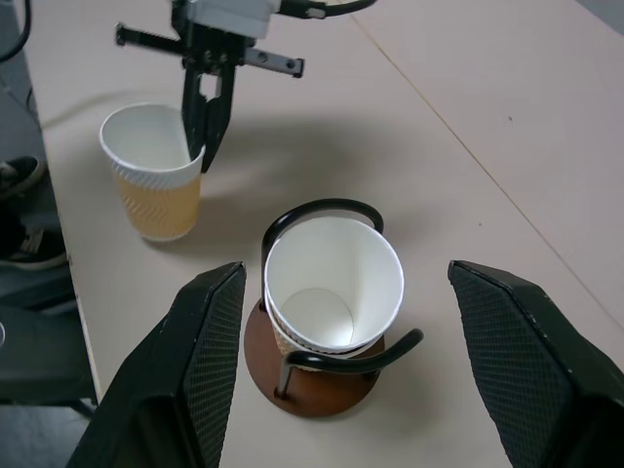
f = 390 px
What length does the cup at (141, 136) have, in centimetres? Round it. Tell me briefly.
About 10 cm, I think.

How wide should I open the fingers to get around the cup at (141, 136), in centimetres? Round it. Tell me briefly.
6 cm or so.

